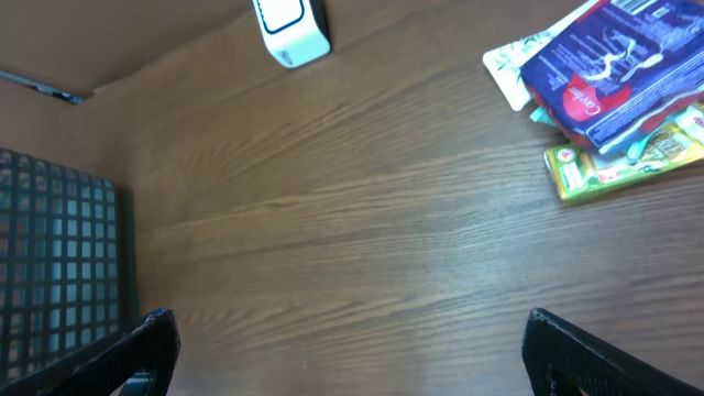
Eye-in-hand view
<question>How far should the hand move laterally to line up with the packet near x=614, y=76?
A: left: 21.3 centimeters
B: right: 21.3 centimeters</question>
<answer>B</answer>
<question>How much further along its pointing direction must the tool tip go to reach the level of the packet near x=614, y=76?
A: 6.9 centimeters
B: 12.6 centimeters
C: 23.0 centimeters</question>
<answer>C</answer>
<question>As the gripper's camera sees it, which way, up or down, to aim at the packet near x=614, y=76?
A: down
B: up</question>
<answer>B</answer>
